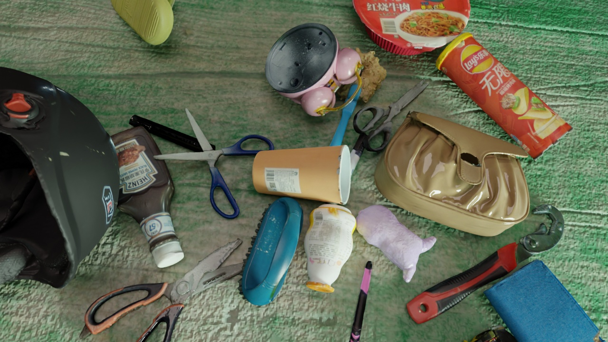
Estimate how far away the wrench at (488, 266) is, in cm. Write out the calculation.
Edges: (416, 322), (562, 214)
True span across the view ≈ 24.7 cm
Span in pixels = √((562 - 416)² + (322 - 214)²) = 182 px
Focal length ≈ 440 px
Depth = focal length · true span / span in pixels = 440 · 24.7 / 182 = 59.7 cm
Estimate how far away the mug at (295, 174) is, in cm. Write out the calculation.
Edges: (252, 174), (351, 174)
True span across the view ≈ 13.4 cm
Span in pixels = 351 - 252 = 99 px
Depth = focal length · true span / span in pixels = 440 · 13.4 / 99 = 59.6 cm
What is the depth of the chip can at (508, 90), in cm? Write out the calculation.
Edges: (447, 45), (554, 144)
True span across the view ≈ 22.5 cm
Span in pixels = √((554 - 447)² + (144 - 45)²) = 146 px
Depth = focal length · true span / span in pixels = 440 · 22.5 / 146 = 67.8 cm
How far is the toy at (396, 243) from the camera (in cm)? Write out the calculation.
Edges: (356, 217), (418, 259)
True span across the view ≈ 10.1 cm
Span in pixels = √((418 - 356)² + (259 - 217)²) = 75 px
Depth = focal length · true span / span in pixels = 440 · 10.1 / 75 = 59.3 cm
